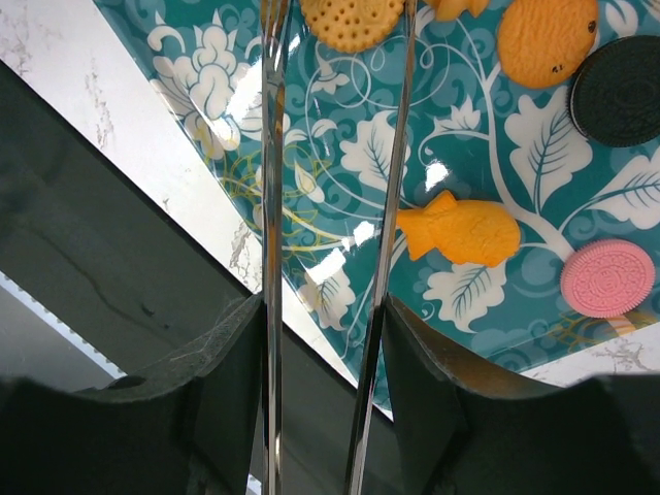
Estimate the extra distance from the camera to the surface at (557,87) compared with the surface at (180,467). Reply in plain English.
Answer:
How much farther the surface at (557,87) is than the surface at (180,467) from the camera: 4.8 inches.
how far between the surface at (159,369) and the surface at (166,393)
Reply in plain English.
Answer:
The estimated distance from the surface at (166,393) to the surface at (159,369) is 0.9 inches.
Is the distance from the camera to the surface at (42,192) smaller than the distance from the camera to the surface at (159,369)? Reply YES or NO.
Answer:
NO.
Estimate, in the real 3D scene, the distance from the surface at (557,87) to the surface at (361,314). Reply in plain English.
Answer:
In the real scene, the surface at (557,87) and the surface at (361,314) are separated by 6.1 inches, point to point.
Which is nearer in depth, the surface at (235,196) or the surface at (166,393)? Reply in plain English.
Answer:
The nearer to the camera, of the surface at (235,196) and the surface at (166,393), is the surface at (166,393).
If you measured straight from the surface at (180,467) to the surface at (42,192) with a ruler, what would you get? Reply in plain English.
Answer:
Taking depth into account, the surface at (180,467) and the surface at (42,192) are 9.7 inches apart.
